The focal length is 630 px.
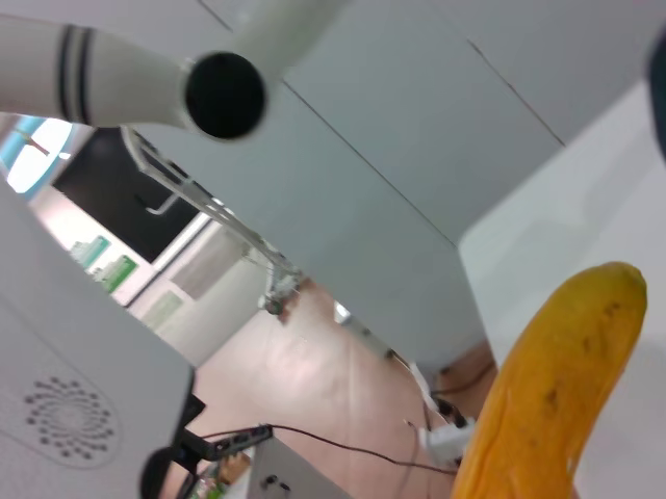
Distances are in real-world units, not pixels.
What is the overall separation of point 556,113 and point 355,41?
19.79 inches

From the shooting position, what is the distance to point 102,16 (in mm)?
1436

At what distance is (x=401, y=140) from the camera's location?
155.2 centimetres

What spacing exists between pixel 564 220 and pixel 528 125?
2.984 ft

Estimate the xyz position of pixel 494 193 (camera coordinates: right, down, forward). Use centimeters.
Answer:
(39.9, -14.9, 162.5)

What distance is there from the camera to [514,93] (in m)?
1.472

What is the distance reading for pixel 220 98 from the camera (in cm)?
43.6

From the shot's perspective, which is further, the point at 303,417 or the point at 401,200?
the point at 303,417

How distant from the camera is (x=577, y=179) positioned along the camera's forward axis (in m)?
0.709

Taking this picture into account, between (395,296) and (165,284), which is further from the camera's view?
(165,284)

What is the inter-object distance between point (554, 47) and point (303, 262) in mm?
849

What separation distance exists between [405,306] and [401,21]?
0.828 meters

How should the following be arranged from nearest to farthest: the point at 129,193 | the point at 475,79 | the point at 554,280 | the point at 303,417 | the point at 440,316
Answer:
the point at 554,280 < the point at 475,79 < the point at 440,316 < the point at 303,417 < the point at 129,193

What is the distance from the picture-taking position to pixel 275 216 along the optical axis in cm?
170.5

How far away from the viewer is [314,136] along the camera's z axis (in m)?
1.558

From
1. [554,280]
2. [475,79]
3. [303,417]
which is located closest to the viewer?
[554,280]

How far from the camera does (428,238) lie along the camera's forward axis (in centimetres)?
171.6

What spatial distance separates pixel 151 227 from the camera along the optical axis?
3884mm

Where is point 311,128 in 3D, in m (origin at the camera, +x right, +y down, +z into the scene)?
(-0.069, -0.304, 1.548)

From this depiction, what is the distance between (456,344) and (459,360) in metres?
0.078

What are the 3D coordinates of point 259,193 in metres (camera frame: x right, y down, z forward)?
(-0.212, -0.154, 1.667)

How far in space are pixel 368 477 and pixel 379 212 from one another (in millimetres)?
910

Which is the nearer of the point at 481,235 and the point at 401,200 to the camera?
the point at 481,235
